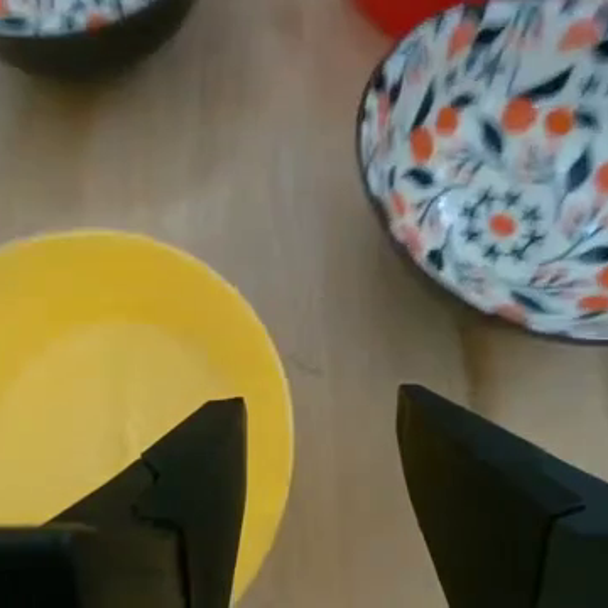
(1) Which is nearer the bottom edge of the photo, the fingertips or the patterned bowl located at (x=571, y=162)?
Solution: The fingertips.
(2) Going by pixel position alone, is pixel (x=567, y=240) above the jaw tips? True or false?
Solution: True.
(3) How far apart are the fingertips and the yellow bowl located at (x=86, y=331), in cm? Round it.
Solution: About 11 cm.
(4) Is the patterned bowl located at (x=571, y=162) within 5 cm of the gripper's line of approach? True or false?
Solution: False.
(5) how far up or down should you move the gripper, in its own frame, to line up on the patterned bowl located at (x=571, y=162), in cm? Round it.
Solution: Up: 4 cm.
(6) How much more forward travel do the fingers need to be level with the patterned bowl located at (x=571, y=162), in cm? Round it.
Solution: About 11 cm.
